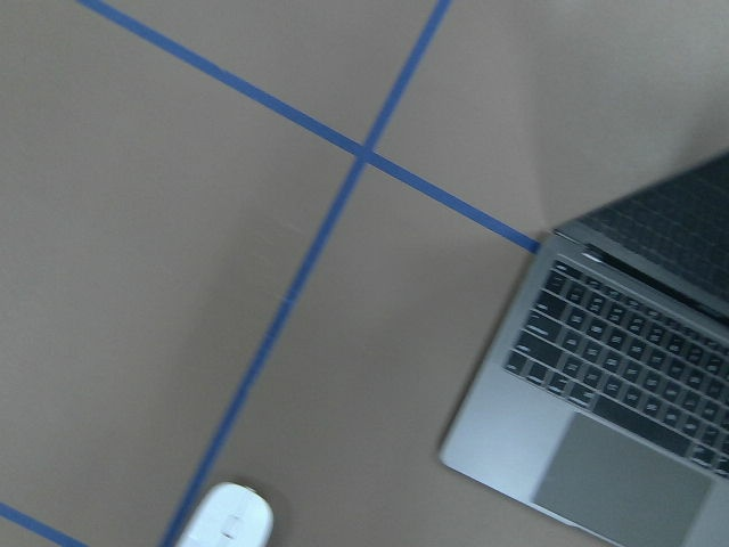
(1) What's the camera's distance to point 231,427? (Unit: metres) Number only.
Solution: 0.441
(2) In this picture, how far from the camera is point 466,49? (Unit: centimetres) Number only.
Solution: 43.5
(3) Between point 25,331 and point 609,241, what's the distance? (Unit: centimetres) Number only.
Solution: 49.0
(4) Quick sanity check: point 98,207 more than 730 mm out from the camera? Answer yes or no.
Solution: no
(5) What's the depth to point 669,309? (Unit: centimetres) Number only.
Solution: 44.5
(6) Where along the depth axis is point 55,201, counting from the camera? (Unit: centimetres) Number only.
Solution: 43.1
